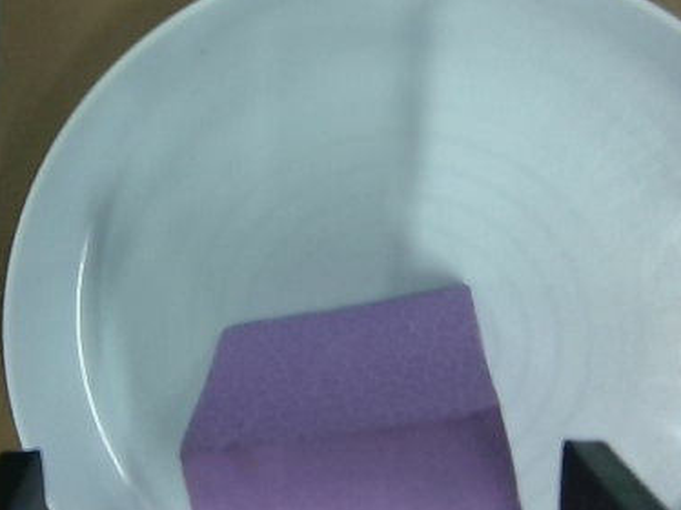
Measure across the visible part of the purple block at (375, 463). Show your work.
Physical span ~ 5.9 cm
Opposite edges: (190, 497), (507, 439)
Span in the image = sqrt((507 - 190)**2 + (497 - 439)**2) = 322 px
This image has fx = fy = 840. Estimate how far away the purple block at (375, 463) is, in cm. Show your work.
Distance = focal length * physical span / span in the image = 840 * 5.9 / 322 = 15.4 cm
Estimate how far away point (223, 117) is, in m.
0.199
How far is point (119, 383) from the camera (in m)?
0.218
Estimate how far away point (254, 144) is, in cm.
20.0
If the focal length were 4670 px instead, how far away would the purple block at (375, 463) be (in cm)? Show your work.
Distance = focal length * physical span / span in the image = 4670 * 5.9 / 322 = 85.6 cm
